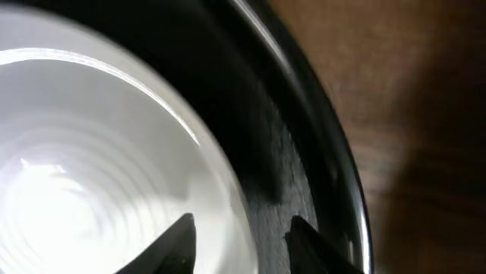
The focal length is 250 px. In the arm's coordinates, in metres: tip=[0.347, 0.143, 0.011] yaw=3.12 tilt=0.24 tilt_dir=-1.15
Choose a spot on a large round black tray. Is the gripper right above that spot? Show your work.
Large round black tray: at (304, 152)
Going straight down, the gripper lands at: (244, 208)
Gap right in the picture ≈ 0.024 m
Gap up in the picture ≈ 0.027 m
Picture right, in the arm's axes = (cos(yaw), sin(yaw)) = (cos(3.12), sin(3.12)) = (-1.000, 0.022)
Picture up, in the arm's axes = (-sin(yaw), cos(yaw)) = (-0.022, -1.000)
Move = gap right · picture right + gap up · picture up = 0.024 · (-1.000, 0.022) + 0.027 · (-0.022, -1.000) = (-0.025, -0.026) m
Goal = tip + move = (0.347, 0.143) + (-0.025, -0.026) = (0.322, 0.117) m
Length of the move = √((-0.025)² + (-0.026)²) = 0.036 m
Lined up (within 0.02 m)? 0.036 ≥ 0.02, so no
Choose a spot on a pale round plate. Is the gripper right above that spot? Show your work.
Pale round plate: at (90, 152)
Going straight down, the gripper lands at: (244, 208)
Gap right in the picture ≈ -0.071 m
Gap up in the picture ≈ 0.022 m
Picture right, in the arm's axes = (cos(yaw), sin(yaw)) = (cos(3.12), sin(3.12)) = (-1.000, 0.022)
Picture up, in the arm's axes = (-sin(yaw), cos(yaw)) = (-0.022, -1.000)
Move = gap right · picture right + gap up · picture up = -0.071 · (-1.000, 0.022) + 0.022 · (-0.022, -1.000) = (0.071, -0.024) m
Goal = tip + move = (0.347, 0.143) + (0.071, -0.024) = (0.418, 0.119) m
Length of the move = √(0.071² + (-0.024)²) = 0.075 m
Lined up (within 0.02 m)? 0.075 ≥ 0.02, so no
